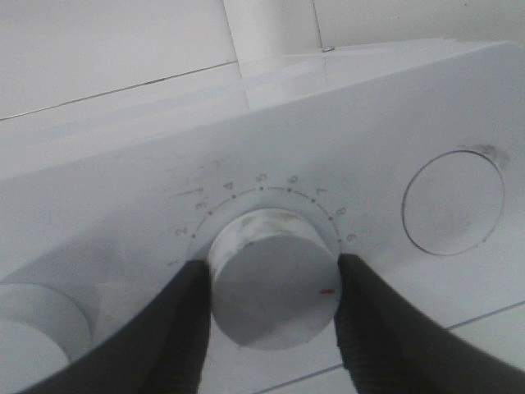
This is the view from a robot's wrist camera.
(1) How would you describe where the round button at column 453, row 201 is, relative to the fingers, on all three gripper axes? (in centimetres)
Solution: right 6.0 centimetres, up 2.0 centimetres and forward 1.7 centimetres
